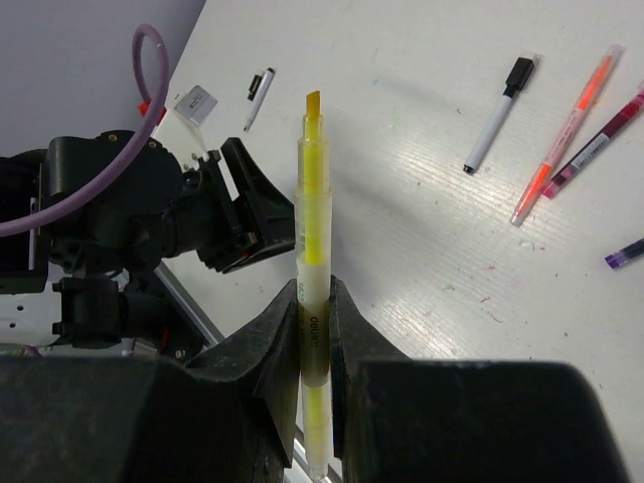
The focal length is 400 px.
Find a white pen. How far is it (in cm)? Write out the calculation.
Position in the image: (524, 65)
Edges: (468, 173), (530, 54)
Span in pixels = √((530 − 468)² + (173 − 54)²) = 134 px
Physical span ≈ 11.4 cm
Depth = focal length × physical span / span in pixels = 400 × 11.4 / 134 = 34.0 cm
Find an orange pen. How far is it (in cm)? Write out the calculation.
Position in the image: (526, 203)
Edges: (514, 224), (617, 47)
Span in pixels = √((617 − 514)² + (224 − 47)²) = 205 px
Physical span ≈ 15.5 cm
Depth = focal length × physical span / span in pixels = 400 × 15.5 / 205 = 30.2 cm
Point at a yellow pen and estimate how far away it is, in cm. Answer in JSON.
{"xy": [314, 190], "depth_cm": 10.4}
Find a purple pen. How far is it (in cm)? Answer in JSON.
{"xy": [629, 111], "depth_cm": 28.6}
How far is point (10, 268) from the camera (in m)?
0.230
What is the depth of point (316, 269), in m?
0.114
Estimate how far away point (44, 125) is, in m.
0.607
